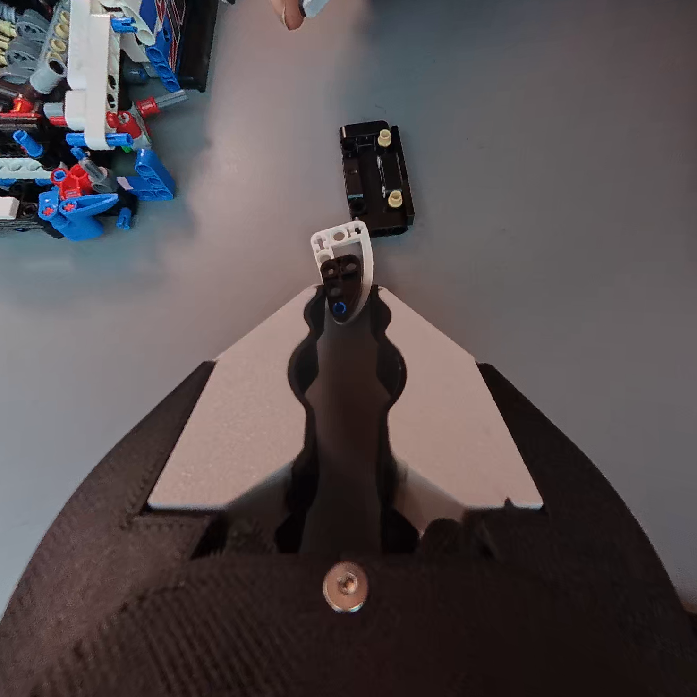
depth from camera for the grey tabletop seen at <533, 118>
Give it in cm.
Approx. 17.7 cm.

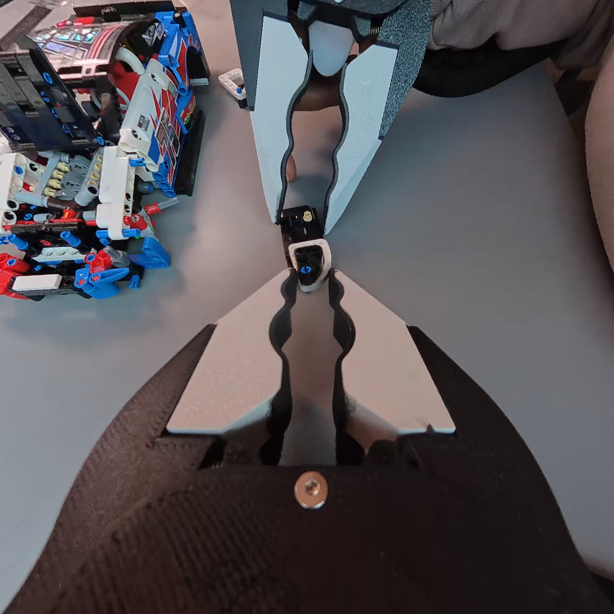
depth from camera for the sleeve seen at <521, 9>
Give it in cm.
Approx. 19.8 cm.

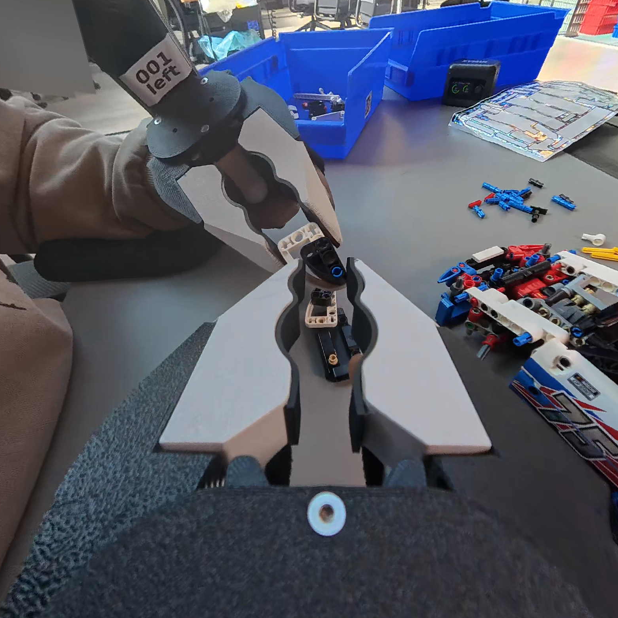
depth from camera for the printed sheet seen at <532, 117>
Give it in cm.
Approx. 40.8 cm.

